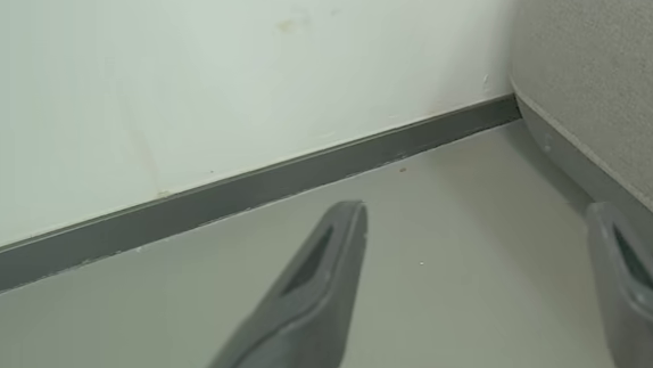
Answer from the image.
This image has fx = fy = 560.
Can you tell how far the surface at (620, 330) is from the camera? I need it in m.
0.08 m.
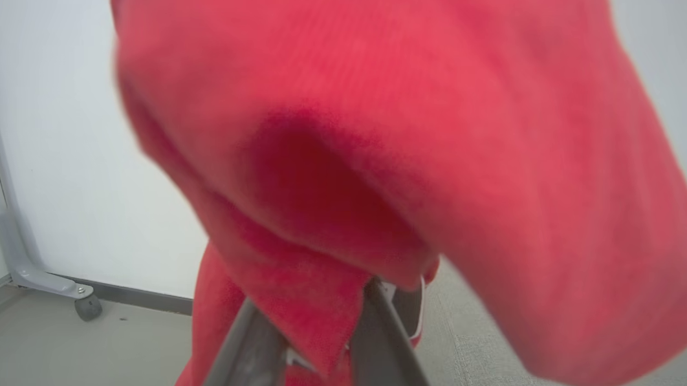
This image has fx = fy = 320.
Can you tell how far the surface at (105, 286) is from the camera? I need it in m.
0.71 m.
